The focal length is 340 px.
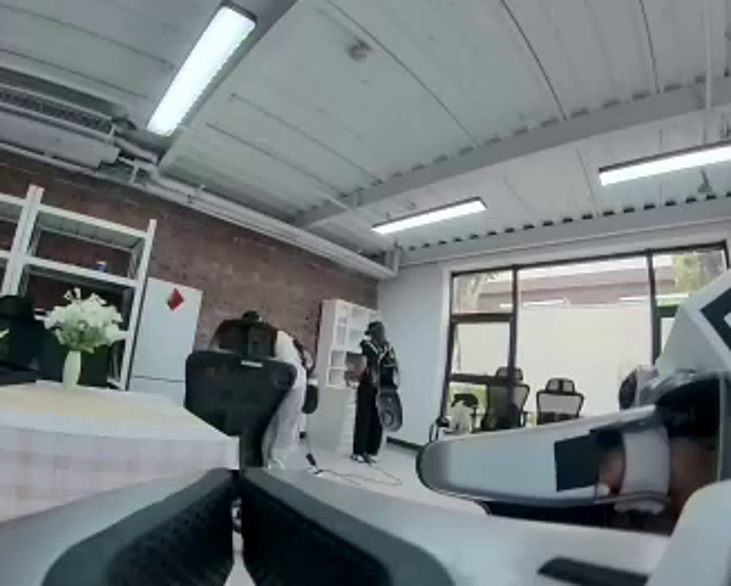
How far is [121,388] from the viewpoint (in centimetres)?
199.0

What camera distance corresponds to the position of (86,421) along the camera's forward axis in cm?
51.5

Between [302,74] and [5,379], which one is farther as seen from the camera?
[302,74]

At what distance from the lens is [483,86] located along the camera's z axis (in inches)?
86.80

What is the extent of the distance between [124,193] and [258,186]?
1458mm

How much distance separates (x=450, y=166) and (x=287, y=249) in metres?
2.17

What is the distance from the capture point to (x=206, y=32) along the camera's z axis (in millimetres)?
1293

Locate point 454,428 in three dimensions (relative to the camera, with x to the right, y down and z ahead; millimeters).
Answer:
(1211, 1693, 4387)

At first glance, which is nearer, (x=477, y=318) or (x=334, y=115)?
(x=334, y=115)

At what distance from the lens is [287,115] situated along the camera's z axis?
244.6 centimetres

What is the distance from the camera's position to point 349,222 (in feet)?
14.48

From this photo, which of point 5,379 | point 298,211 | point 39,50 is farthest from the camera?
point 298,211

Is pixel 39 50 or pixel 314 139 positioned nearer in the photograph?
pixel 39 50

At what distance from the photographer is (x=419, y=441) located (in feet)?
15.51

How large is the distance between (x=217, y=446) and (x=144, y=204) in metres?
3.08

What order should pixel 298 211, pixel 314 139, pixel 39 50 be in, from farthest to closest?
1. pixel 298 211
2. pixel 314 139
3. pixel 39 50

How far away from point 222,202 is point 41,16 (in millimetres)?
2219

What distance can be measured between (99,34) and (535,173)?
11.968 feet

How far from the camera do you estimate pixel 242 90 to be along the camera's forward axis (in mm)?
2139

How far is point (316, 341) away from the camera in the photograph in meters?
4.50

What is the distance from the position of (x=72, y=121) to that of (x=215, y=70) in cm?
139.2

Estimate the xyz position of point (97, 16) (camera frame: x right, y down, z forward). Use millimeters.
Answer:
(-1404, -1741, 1262)

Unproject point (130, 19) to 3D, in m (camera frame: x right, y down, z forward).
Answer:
(-1.214, -1.704, 1.364)
